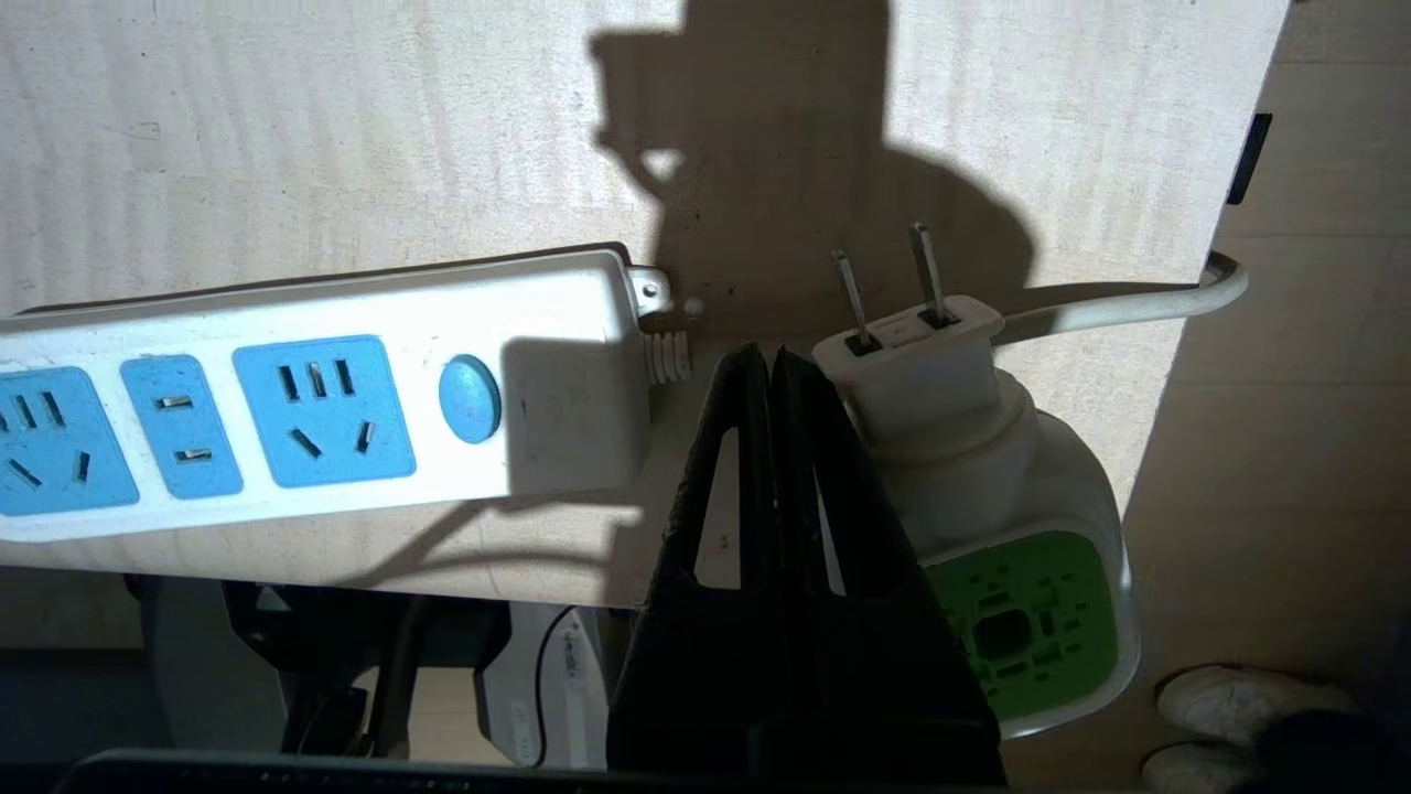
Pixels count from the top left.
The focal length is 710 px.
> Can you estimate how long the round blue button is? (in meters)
My estimate is 0.021m.
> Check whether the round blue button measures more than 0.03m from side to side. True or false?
False
